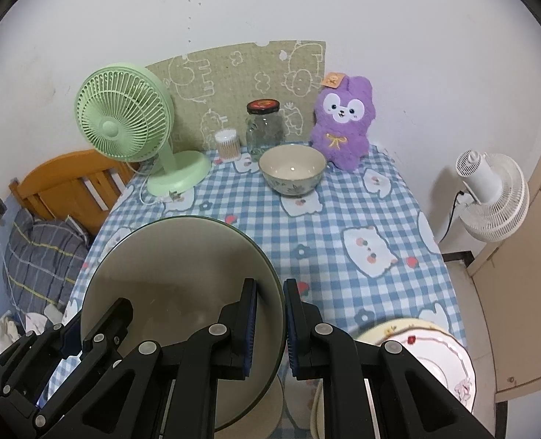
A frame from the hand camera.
Looking through the camera, the point at column 436, row 254 is about 31.5 centimeters away.
distance from the point at column 231, row 332 to the point at column 436, row 254 is roughly 38.8 centimeters
Taking the point at column 288, row 316 as the reference, the point at column 414, row 168 is farther away by 52.2 centimeters.
In camera coordinates, the point at column 231, row 332 has a depth of 7.6 centimeters.
The point at column 157, row 398 sits 4.8 centimeters from the camera.
The camera sees the point at column 315, row 183 at a depth of 39.7 centimeters.
The distance from the camera to the point at column 439, row 221 is 79.0 centimeters.
